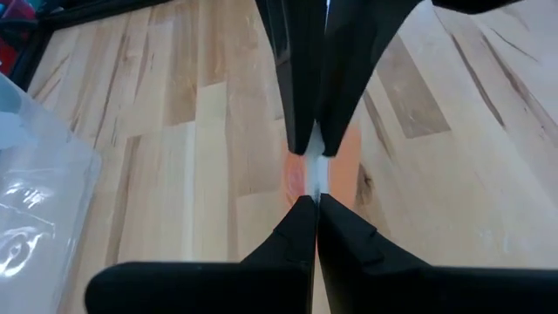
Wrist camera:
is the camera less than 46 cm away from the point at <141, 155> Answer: Yes.
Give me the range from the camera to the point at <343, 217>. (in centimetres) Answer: About 8.3 cm.
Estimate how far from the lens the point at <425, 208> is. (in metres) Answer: About 0.243 m from the camera.
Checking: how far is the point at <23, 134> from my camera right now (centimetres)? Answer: Estimated at 29.2 cm.
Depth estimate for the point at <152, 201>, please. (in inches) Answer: About 11.5 in from the camera.
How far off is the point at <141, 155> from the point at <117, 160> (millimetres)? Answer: I get 31 mm.
